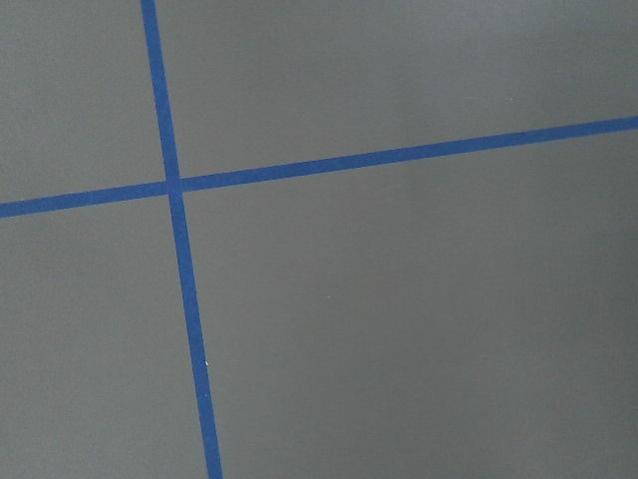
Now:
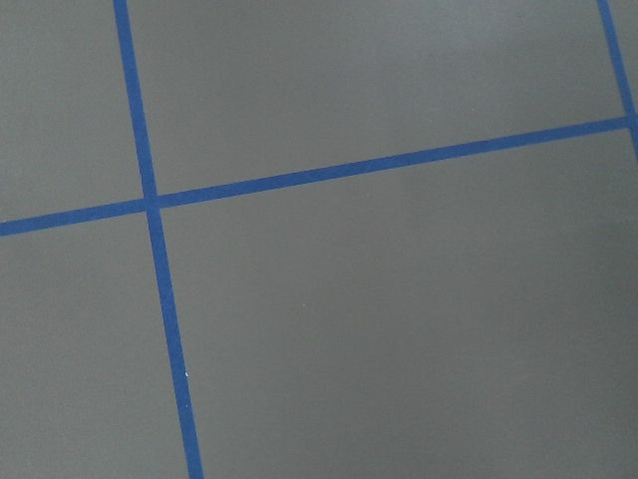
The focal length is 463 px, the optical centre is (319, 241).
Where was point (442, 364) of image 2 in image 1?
[463, 360]
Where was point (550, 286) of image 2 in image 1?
[576, 284]
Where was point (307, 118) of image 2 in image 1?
[335, 103]
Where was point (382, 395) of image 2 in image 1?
[402, 389]
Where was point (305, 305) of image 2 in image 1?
[327, 296]
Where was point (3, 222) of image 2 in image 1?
[21, 200]
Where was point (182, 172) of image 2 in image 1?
[206, 155]
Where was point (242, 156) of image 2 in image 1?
[268, 140]
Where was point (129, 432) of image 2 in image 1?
[146, 418]
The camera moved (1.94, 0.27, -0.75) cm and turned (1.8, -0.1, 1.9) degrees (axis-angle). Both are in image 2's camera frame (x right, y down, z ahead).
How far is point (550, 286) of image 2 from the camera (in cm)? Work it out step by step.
In image 1: (576, 284)
Lens distortion: small
With the camera's turn undone = (576, 284) rotated by (-1.8, 0.1, -1.9) degrees = (579, 290)
Shift in x = 579 - 550 = 29 px
Pixels from centre = 579 - 319 = 260 px
Depth = (focal length * move right - pixels from centre * move ahead) / shift = (463 * 1.94 - 260 * (-0.75)) / 29 = (898.22 - (-195)) / 29 = 1093.22 / 29 = 37.7 cm
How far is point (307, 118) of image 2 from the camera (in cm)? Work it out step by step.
In image 1: (335, 103)
Lens distortion: small
With the camera's turn undone = (335, 103) rotated by (-1.8, 0.1, -1.9) degrees = (331, 118)
Shift in x = 331 - 307 = 24 px
Pixels from centre = 331 - 319 = 12 px
Depth = (focal length * move right - pixels from centre * move ahead) / shift = (463 * 1.94 - 12 * (-0.75)) / 24 = (898.22 - (-9)) / 24 = 907.22 / 24 = 37.8 cm
